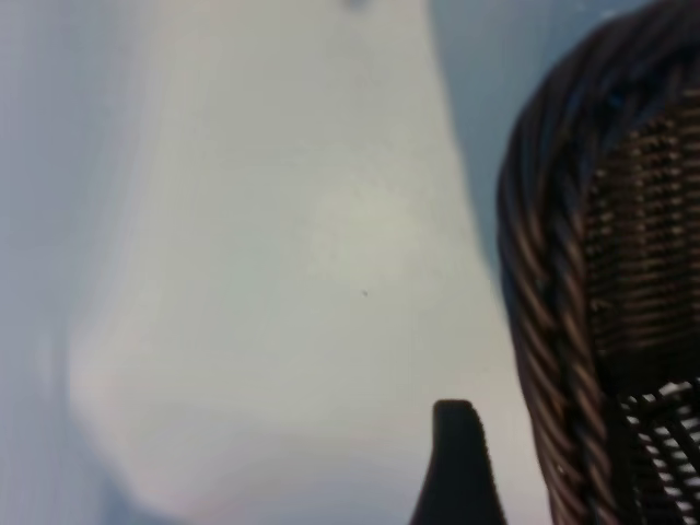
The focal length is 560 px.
Query: i need the depth for pixel <312, 74>
Result: about 0.196 m
Query: Of pixel <650, 155> and pixel <188, 451>, which sits deeper in the scene?
Result: pixel <188, 451>
Query: How far would I have to move to get from pixel <322, 504> to pixel <482, 171> in a straight line?
Result: about 0.222 m
Query: What distance is pixel <482, 171> from the camera at?
Result: about 0.219 m
Query: How far does the camera sit from pixel <305, 424>?
Result: about 0.292 m
Query: Depth to pixel <133, 73>, please.
Result: about 0.193 m
